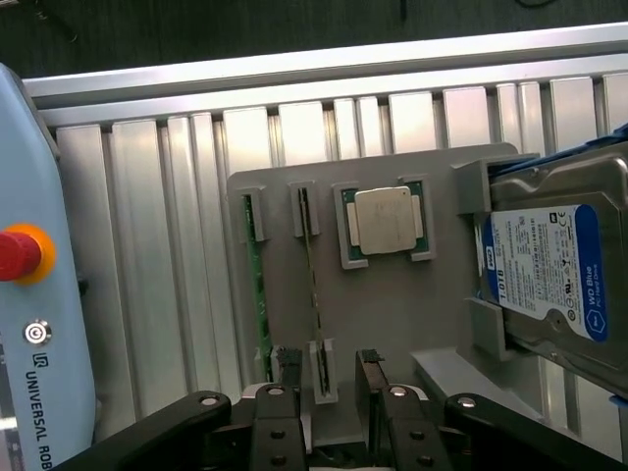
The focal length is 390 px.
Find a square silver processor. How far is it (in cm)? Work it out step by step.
Pixel: (385, 213)
Edges: (381, 189), (389, 252)
Apparent size = √((389 − 381)² + (252 − 189)²) = 64 px
Real size ≈ 4.3 cm
Depth = focal length × real size ÷ apparent size = 390 × 4.3 ÷ 64 = 26.2 cm
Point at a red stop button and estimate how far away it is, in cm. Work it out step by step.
Pixel: (21, 252)
Edges: (21, 233), (21, 277)
Apparent size = 277 − 233 = 44 px
Real size ≈ 2.6 cm
Depth = focal length × real size ÷ apparent size = 390 × 2.6 ÷ 44 = 23.0 cm
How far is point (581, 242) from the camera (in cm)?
16.5
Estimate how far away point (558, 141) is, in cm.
28.1
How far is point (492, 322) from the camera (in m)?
0.244
